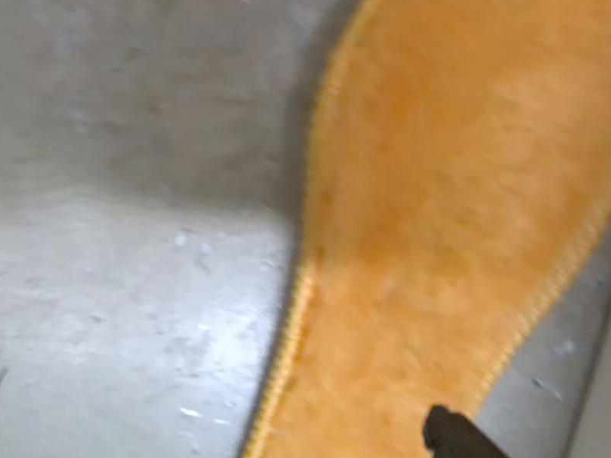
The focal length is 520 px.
1. Which is the more faraway one, pixel (247, 456) or pixel (309, 210)?
pixel (247, 456)
2. Which is the more faraway one, pixel (381, 441) or pixel (234, 51)?
pixel (381, 441)
3. depth from camera for pixel (107, 203)
(Unit: metres)
about 0.131 metres
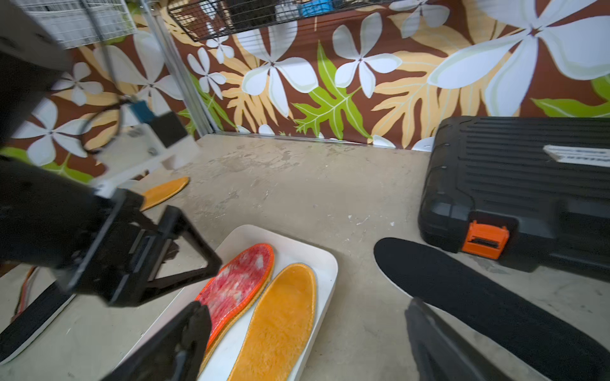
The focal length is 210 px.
4. Which is the more faraway one, pixel (212, 365) or pixel (51, 136)?
pixel (51, 136)
5. Which is the more faraway one, pixel (154, 254) or pixel (357, 31)?
pixel (357, 31)
6. depth from camera for pixel (557, 115)
(Unit: metres)
about 0.378 metres
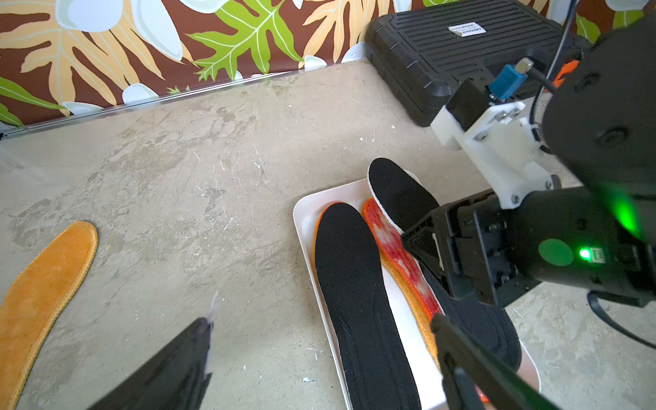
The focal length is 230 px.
7. Which is the more faraway one, pixel (256, 69) or pixel (477, 223)?
pixel (256, 69)
8. Which is the more faraway one, pixel (316, 313) or pixel (550, 211)?
pixel (316, 313)
9. depth from camera for pixel (598, 141)
(Unit: metres)
about 0.074 metres
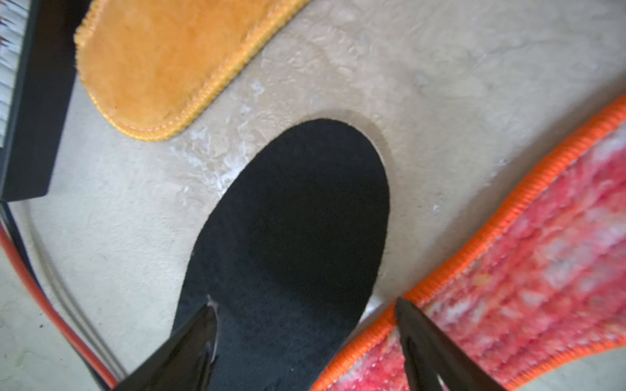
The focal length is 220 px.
10. depth from camera for pixel (550, 31)
(Unit: metres)
about 0.077 metres
